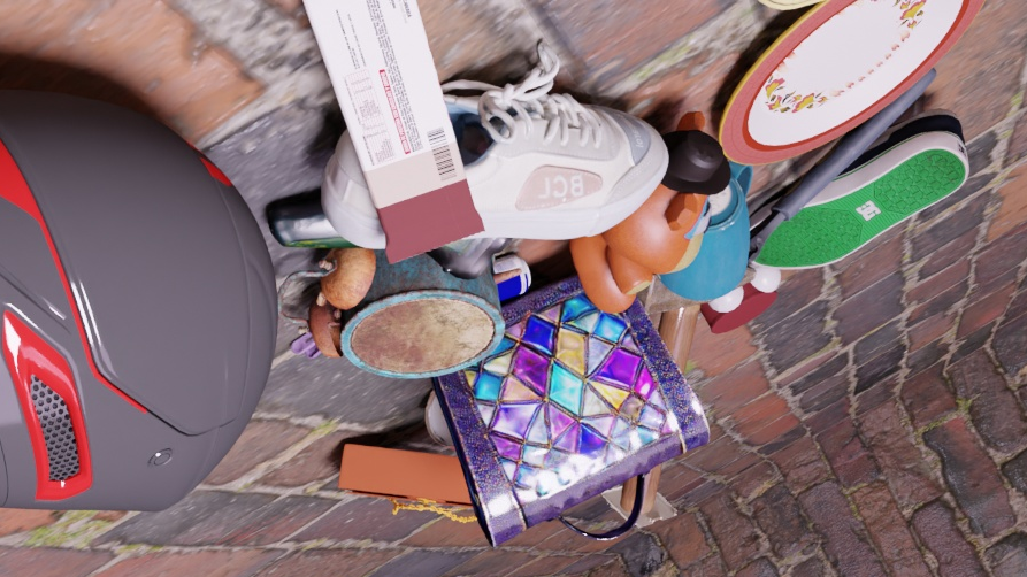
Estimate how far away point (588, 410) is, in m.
0.851
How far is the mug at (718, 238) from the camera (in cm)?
89.9
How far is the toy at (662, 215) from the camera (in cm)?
78.0
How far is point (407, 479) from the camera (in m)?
1.066
